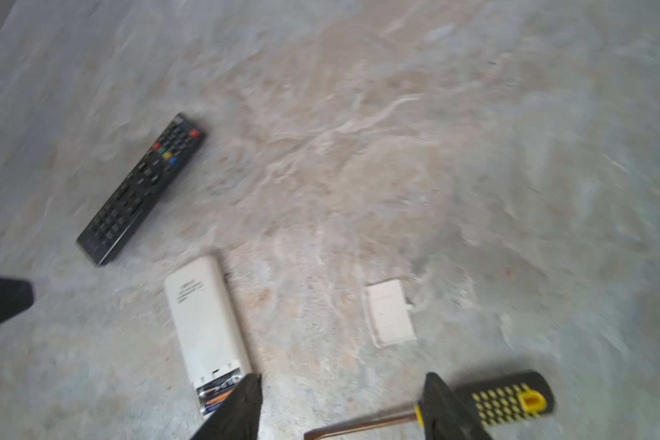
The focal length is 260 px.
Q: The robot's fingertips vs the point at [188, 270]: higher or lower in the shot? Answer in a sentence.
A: In the shot, the robot's fingertips appear lower than the point at [188, 270].
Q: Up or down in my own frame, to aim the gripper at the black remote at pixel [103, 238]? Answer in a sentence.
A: In the end effector's frame, the vertical direction toward the black remote at pixel [103, 238] is down.
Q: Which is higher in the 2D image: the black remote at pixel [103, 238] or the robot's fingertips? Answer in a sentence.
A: In the 2D image, the black remote at pixel [103, 238] appears higher than the robot's fingertips.
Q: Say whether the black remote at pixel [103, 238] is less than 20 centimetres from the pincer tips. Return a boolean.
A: false
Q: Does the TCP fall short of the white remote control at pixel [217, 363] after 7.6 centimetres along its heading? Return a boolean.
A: true
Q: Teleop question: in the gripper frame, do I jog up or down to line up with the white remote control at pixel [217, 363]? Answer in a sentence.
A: To aim directly at the white remote control at pixel [217, 363], the end effector must shift, in its own frame, down.
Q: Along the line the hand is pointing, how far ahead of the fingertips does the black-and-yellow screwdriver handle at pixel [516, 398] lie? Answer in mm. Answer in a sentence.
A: For the fingertips to be even with the black-and-yellow screwdriver handle at pixel [516, 398], the arm must advance 55 millimetres.
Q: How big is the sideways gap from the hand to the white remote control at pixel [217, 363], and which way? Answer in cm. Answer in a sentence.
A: The lateral shift required before the jaws line up with the white remote control at pixel [217, 363] is 10.3 centimetres left.
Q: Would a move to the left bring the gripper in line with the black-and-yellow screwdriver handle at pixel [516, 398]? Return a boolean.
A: false
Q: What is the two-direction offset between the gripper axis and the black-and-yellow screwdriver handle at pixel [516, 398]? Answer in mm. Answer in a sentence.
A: The sideways and vertical offset from the gripper's axis to the black-and-yellow screwdriver handle at pixel [516, 398] is 130 millimetres right and 88 millimetres down.
